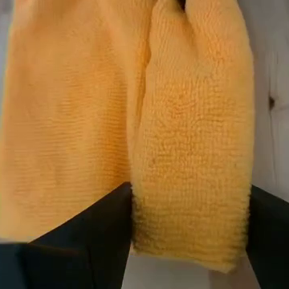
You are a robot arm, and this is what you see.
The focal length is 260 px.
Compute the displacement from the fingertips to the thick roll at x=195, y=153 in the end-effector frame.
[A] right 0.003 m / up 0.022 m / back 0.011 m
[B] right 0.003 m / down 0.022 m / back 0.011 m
A
